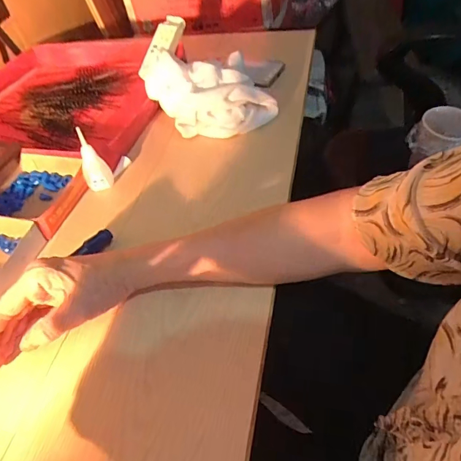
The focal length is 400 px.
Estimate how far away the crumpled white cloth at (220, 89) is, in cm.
60.3
